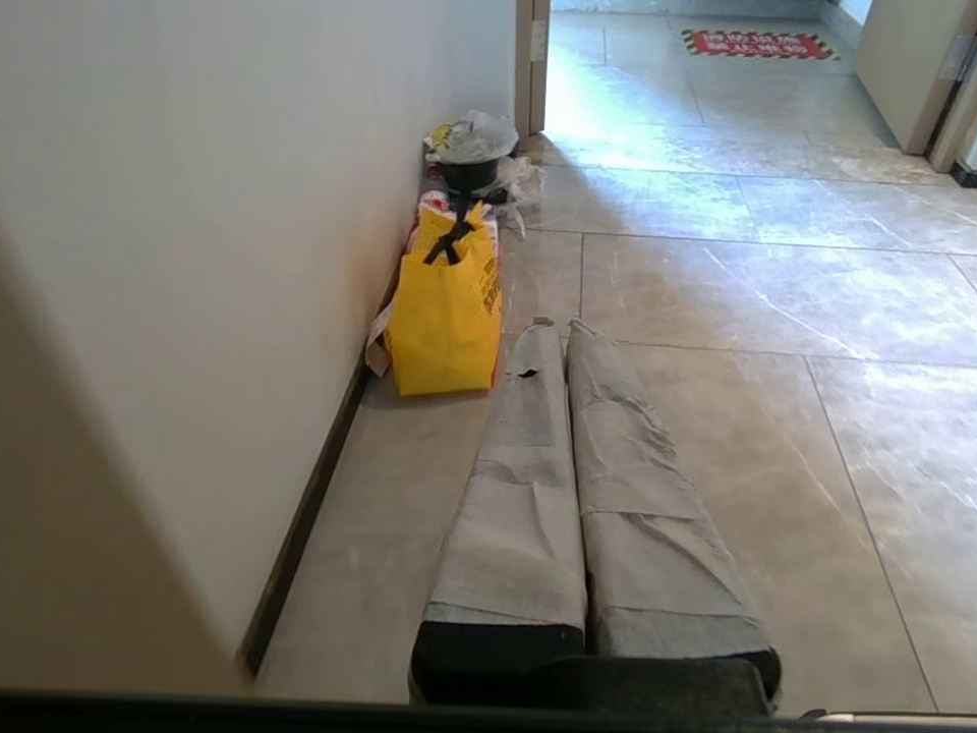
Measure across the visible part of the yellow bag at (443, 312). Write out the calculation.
Real span ≈ 30.5 cm
Endpoints: (443, 215), (443, 392)
Span in the image = 392 − 215 = 177 px
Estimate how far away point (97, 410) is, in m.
0.491
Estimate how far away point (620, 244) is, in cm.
152.4
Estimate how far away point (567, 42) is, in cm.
286.3
